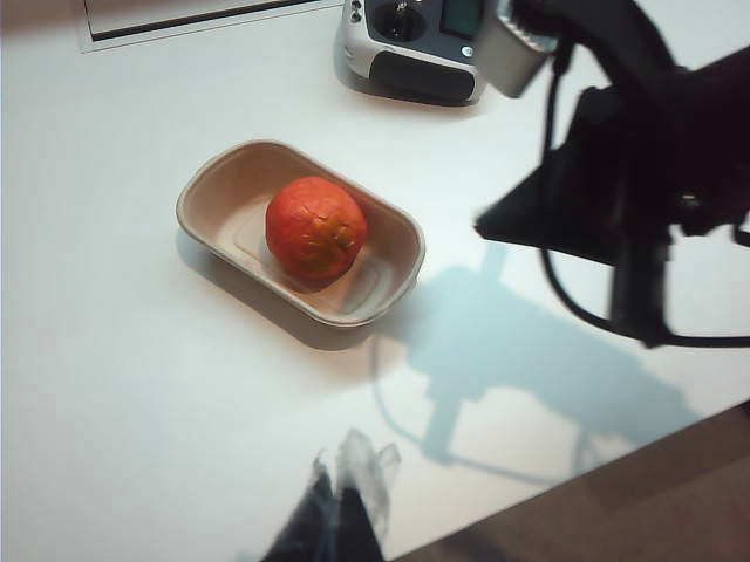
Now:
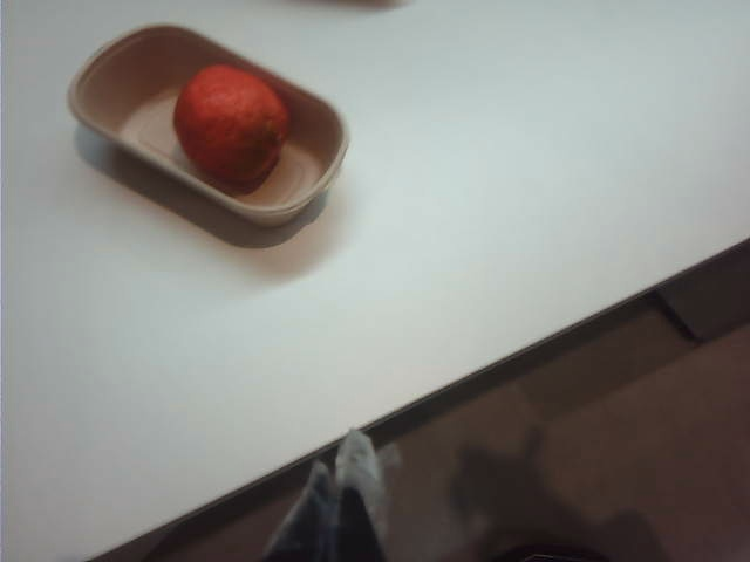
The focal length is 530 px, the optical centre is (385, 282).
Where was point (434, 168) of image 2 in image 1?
[506, 277]
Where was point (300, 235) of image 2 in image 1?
[372, 340]
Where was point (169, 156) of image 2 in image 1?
[256, 256]
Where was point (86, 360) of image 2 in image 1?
[166, 453]
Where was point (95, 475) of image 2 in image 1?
out of view
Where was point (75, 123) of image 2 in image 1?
[179, 228]
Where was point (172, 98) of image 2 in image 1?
[266, 202]
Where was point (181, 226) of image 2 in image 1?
[262, 325]
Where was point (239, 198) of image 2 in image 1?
[315, 301]
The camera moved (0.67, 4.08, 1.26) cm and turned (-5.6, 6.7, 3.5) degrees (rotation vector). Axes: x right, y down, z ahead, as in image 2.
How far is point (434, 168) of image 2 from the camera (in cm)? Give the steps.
Same point in image 1: (506, 277)
Lens distortion: small
With the camera's turn undone = (506, 277) rotated by (5.6, -6.7, -3.5) degrees = (441, 220)
Disparity in y = 220 - 168 = 52 px
Pixels from centre = 220 - 282 = -62 px
Depth = (focal length * move down - pixels from centre * move ahead) / disparity = (530 * 4.08 - (-62) * 1.26) / 52 = (2162.4 - (-78.12)) / 52 = 2240.52 / 52 = 43.1 cm
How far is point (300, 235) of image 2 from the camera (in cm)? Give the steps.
Same point in image 1: (372, 340)
Lens distortion: small
With the camera's turn undone = (372, 340) rotated by (5.6, -6.7, -3.5) degrees = (312, 291)
Disparity in y = 291 - 235 = 56 px
Pixels from centre = 291 - 282 = 9 px
Depth = (focal length * move down - pixels from centre * move ahead) / disparity = (530 * 4.08 - 9 * 1.26) / 56 = (2162.4 - 11.34) / 56 = 2151.06 / 56 = 38.4 cm
